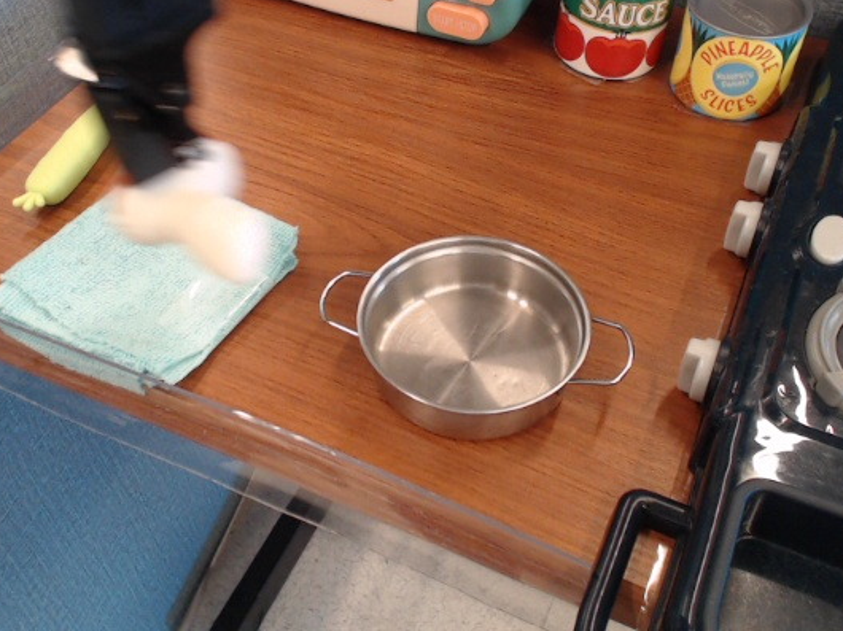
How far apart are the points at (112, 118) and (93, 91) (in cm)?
1.6
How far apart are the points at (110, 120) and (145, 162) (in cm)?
2.0
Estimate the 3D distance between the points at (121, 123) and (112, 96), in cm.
1.1
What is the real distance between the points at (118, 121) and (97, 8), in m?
0.044
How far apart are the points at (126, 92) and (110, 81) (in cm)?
2.7
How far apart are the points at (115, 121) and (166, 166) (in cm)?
3.5
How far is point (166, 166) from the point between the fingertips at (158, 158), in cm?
1.1
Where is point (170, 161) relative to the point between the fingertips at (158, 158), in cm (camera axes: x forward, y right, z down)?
-0.9, 0.8, 0.2
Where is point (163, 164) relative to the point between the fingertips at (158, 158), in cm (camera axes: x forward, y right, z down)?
-1.0, 0.5, 0.3
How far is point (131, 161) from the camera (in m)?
0.369
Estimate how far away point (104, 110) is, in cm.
37.1
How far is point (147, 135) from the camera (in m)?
0.369
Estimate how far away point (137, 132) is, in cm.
35.5
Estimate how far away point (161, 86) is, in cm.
32.2
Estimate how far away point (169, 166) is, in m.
0.385
